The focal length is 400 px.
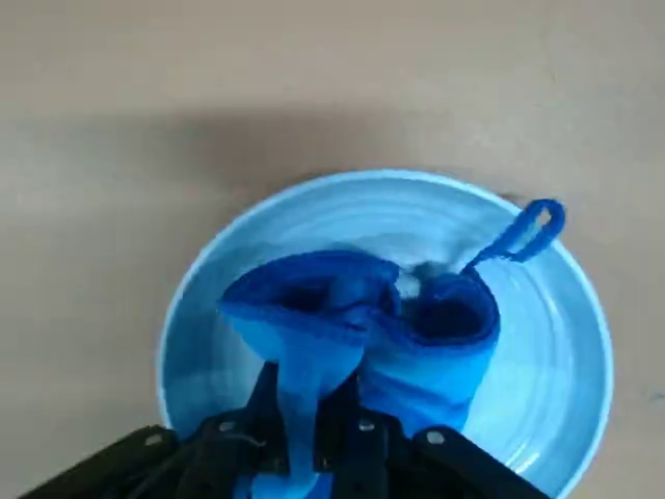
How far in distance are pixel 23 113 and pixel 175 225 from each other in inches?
3.23

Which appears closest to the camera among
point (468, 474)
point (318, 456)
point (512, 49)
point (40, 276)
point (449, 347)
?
point (468, 474)

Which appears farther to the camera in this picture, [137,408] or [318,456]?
[137,408]

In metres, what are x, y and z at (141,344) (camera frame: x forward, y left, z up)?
(0.203, 0.098, -0.046)

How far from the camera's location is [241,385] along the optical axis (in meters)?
0.20

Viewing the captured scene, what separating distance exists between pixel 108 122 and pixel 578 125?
206 millimetres

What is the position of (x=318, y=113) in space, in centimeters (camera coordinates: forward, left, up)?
(17.4, 0.7, 6.1)

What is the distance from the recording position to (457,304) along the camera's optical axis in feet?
0.56

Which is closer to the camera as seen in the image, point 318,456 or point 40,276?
point 318,456

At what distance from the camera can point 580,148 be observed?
17.3cm

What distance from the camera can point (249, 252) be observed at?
0.578ft

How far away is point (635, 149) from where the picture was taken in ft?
0.57

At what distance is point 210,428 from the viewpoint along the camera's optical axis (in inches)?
3.98

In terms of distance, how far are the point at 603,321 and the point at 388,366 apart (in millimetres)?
91

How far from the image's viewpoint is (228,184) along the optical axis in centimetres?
18.3

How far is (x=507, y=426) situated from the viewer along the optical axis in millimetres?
197

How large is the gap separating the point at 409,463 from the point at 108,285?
16.7 centimetres
